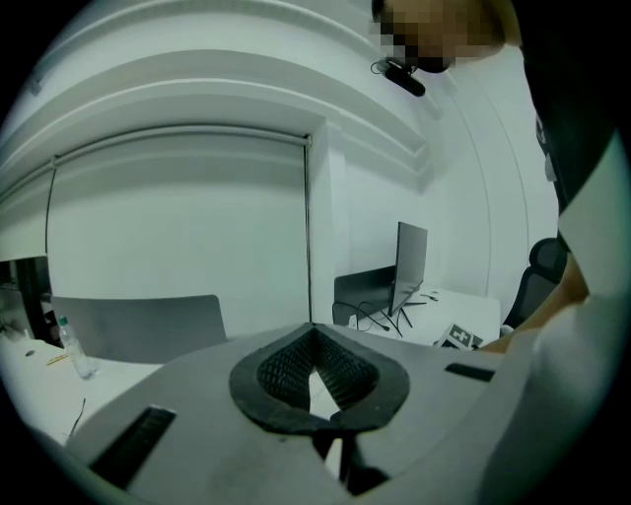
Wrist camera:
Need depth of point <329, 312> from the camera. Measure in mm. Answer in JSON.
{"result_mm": 686}
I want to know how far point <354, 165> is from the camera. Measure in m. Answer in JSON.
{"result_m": 0.723}
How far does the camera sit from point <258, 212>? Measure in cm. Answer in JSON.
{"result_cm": 69.9}
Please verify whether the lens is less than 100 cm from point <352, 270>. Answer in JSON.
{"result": true}
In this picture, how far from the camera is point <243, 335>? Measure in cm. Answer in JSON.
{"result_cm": 68.0}
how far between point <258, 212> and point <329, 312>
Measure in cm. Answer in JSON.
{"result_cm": 59.9}
